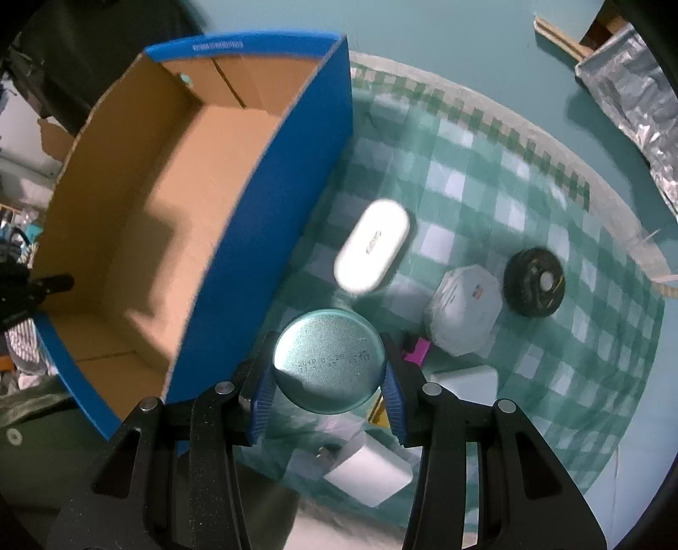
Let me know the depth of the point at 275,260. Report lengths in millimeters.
Looks like 179 millimeters.
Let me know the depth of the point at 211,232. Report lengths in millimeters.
Looks like 224 millimeters.
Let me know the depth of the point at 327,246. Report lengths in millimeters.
Looks like 211 millimeters.
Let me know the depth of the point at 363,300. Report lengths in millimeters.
Looks like 203 millimeters.
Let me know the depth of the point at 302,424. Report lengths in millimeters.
Looks like 197 millimeters.
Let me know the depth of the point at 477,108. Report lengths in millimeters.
Looks like 526 millimeters.
